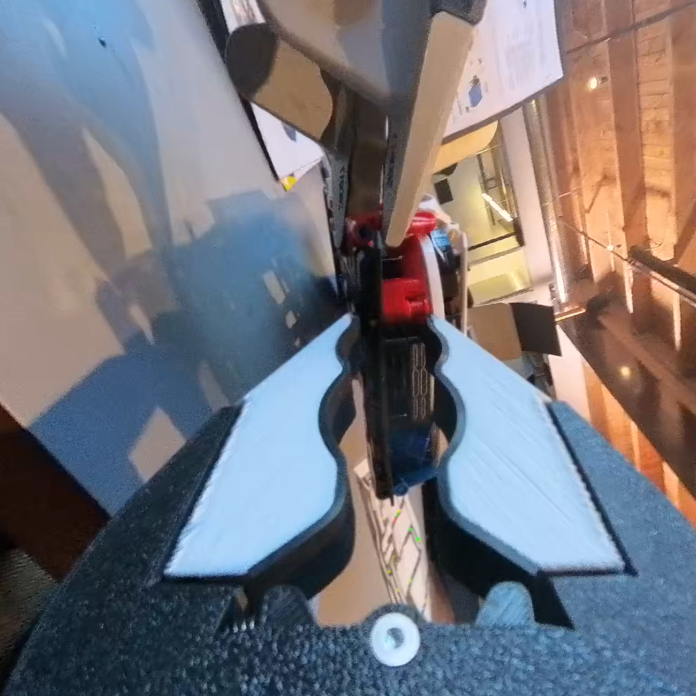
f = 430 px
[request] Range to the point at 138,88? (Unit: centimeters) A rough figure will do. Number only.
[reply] 21
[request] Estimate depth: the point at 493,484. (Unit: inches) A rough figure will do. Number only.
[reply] 3
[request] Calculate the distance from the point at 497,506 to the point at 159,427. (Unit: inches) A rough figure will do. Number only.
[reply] 5
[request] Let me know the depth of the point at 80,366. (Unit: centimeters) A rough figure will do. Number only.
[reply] 13
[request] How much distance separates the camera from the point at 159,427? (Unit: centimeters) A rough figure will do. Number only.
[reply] 15
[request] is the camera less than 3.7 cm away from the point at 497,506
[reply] No.
